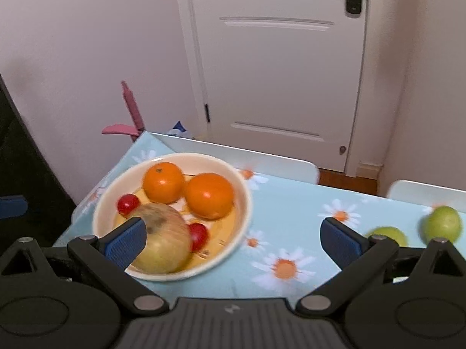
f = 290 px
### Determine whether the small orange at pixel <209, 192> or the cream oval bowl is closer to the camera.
small orange

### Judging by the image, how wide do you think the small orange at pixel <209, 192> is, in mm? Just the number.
58

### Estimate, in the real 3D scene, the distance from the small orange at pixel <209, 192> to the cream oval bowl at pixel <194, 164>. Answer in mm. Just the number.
89

